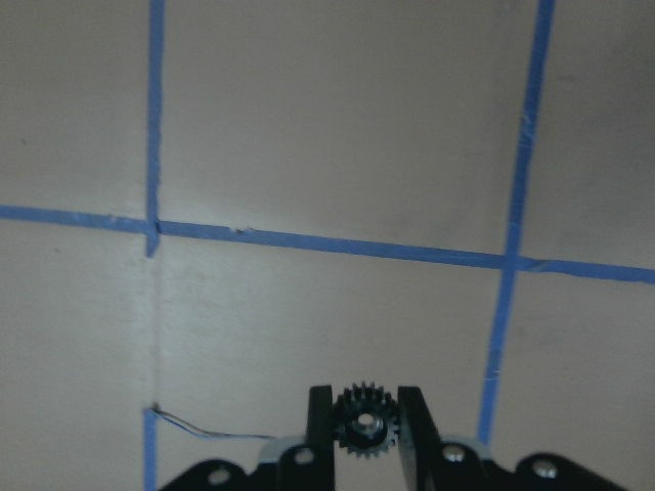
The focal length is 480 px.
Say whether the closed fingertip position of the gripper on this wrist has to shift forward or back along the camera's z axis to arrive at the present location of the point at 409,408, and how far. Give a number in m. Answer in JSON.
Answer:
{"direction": "back", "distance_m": 0.020}

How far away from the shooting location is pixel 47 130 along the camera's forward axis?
32.8 centimetres

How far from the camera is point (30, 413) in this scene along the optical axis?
0.37m

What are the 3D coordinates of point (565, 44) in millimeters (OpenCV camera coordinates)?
(147, -125, 296)

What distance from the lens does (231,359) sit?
0.35 m

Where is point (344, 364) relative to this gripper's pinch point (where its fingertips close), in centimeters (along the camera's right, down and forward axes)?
(-0.1, 2.9, 18.5)

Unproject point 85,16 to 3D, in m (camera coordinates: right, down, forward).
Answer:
(-0.161, -0.151, 0.312)

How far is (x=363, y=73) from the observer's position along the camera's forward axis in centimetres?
30.7

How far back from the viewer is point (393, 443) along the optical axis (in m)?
0.15

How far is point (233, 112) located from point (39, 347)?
23.2 centimetres

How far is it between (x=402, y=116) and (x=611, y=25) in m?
0.14

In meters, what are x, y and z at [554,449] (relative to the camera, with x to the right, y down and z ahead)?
(0.164, 0.149, 0.346)

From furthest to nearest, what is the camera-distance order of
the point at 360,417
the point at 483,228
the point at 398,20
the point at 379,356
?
the point at 379,356, the point at 483,228, the point at 398,20, the point at 360,417

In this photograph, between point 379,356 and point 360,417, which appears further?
point 379,356

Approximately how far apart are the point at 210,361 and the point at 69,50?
236 mm

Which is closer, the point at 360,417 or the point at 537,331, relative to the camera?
the point at 360,417

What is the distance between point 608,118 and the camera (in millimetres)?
302

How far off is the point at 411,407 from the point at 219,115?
243 millimetres

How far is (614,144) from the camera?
30.5cm

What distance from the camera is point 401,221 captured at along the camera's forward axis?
0.32 metres

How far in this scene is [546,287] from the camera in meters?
0.33

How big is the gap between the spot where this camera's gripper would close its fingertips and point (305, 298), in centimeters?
18.1

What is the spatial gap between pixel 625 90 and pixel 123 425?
16.70 inches

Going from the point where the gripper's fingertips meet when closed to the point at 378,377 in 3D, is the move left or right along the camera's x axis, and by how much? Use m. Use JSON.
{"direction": "right", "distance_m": 0.023}

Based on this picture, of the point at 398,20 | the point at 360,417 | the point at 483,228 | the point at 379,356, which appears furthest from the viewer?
the point at 379,356

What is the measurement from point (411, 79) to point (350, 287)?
0.14 meters
